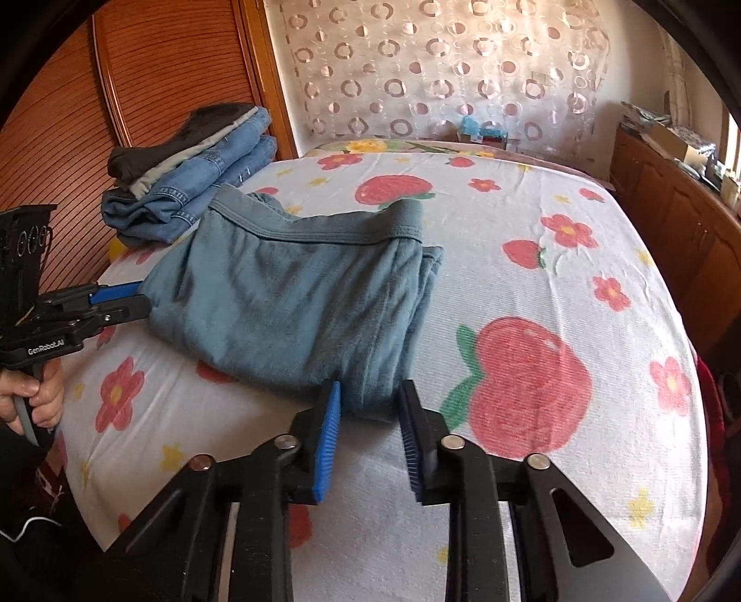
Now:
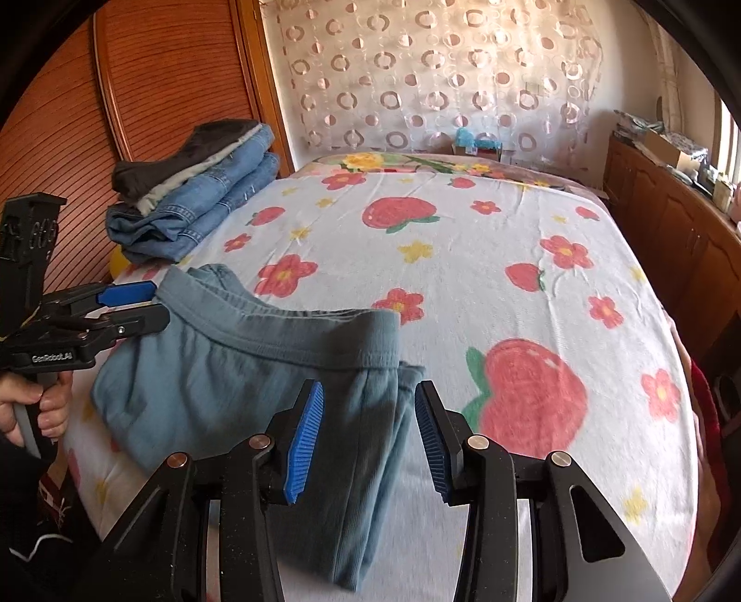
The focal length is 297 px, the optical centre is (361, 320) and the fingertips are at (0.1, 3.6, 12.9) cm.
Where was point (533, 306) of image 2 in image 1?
[532, 284]
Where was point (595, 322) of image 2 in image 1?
[600, 303]
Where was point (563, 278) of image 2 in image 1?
[565, 257]
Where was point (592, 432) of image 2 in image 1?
[596, 423]
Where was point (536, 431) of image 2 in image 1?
[532, 419]
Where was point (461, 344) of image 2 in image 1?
[451, 322]
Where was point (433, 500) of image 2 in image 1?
[410, 495]
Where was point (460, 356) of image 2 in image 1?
[449, 335]
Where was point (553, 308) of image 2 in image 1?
[554, 286]
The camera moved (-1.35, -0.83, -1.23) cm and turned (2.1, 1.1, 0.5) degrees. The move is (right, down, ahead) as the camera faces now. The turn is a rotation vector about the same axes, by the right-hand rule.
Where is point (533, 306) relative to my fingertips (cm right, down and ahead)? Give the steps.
Same point in image 1: (532, 284)
Lens distortion: too large to triangulate
Depth ≈ 18.0 cm
Right of the camera ≈ 11.9 cm
Down from the camera ≈ -0.9 cm
Offset = (right, down, depth) − fingertips = (11.9, -0.9, 18.0) − (0.1, 3.6, 12.9) = (11.8, -4.5, 5.1) cm
Between the fingers? no
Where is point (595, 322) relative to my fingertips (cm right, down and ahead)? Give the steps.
Same point in image 1: (600, 303)
Lens distortion: too large to triangulate
Depth ≈ 16.1 cm
Right of the camera ≈ 16.6 cm
Down from the camera ≈ 0.1 cm
Offset = (right, down, depth) − fingertips = (16.6, 0.1, 16.1) − (0.1, 3.6, 12.9) = (16.5, -3.5, 3.2) cm
Between the fingers? no
